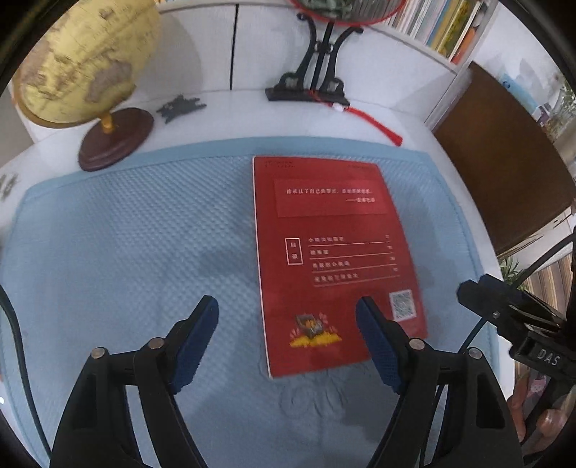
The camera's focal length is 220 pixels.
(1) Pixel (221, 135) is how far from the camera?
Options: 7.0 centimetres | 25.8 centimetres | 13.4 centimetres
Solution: 25.8 centimetres
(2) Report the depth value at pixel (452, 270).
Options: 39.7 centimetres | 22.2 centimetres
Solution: 22.2 centimetres
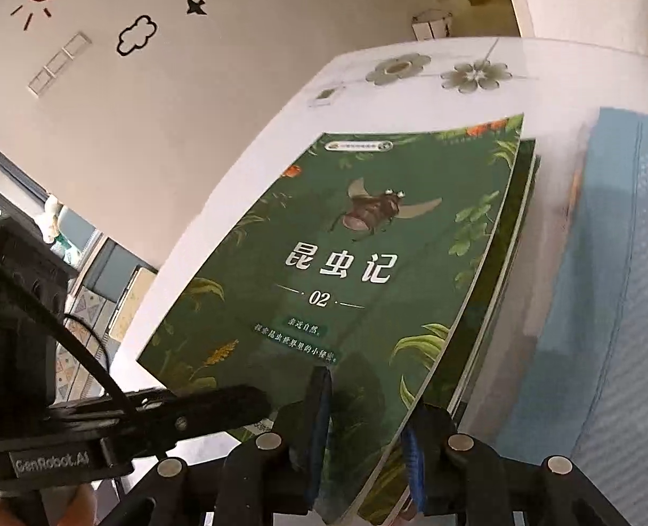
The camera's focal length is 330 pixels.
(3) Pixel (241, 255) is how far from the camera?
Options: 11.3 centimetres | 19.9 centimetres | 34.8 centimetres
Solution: 19.9 centimetres
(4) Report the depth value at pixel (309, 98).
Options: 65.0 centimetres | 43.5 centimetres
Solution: 43.5 centimetres
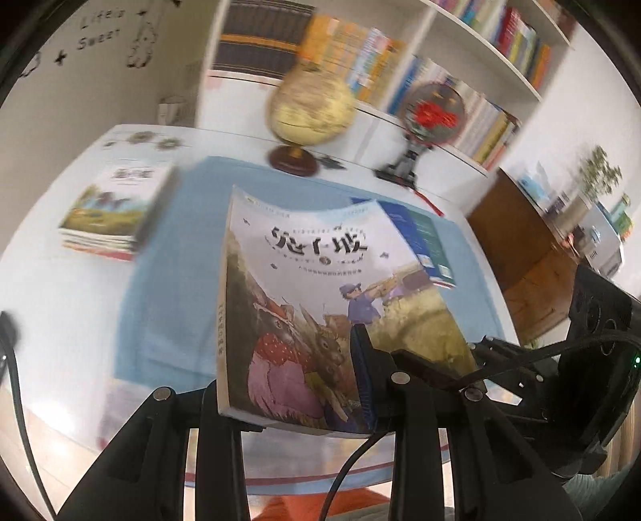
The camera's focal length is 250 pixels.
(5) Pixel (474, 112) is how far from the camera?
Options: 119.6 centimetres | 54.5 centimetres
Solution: 54.5 centimetres
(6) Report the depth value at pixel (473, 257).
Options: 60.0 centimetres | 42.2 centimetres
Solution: 60.0 centimetres
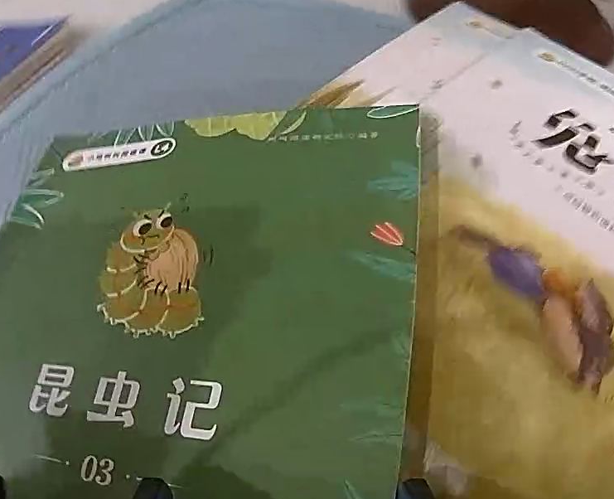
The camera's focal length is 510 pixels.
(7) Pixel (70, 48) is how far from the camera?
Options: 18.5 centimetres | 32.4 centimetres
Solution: 32.4 centimetres
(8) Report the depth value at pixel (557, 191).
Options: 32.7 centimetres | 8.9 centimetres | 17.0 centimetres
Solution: 17.0 centimetres
